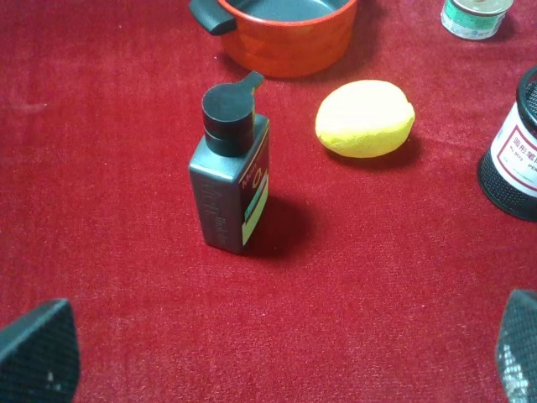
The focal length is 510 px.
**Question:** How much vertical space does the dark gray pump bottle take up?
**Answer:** Approx. 13.4 cm.

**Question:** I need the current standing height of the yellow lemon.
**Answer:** Approx. 5.3 cm.

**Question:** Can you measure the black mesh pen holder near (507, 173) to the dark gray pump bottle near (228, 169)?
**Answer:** Approx. 22.2 cm.

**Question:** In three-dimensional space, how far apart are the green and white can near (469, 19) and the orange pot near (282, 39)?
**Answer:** Approx. 20.6 cm.

